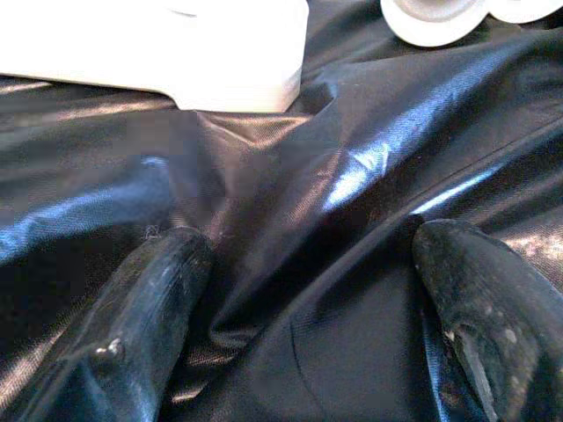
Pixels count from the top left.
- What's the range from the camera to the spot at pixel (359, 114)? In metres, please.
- I'd estimate 0.107 m.
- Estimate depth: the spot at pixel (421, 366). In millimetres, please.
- The depth is 82 mm.
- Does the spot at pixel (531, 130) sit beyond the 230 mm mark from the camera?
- No.
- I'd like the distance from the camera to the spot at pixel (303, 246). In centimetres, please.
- Roughly 9.4 cm from the viewpoint.
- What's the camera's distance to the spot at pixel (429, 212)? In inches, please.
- About 3.9 in from the camera.
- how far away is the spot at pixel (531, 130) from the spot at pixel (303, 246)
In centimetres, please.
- Roughly 7.8 cm.
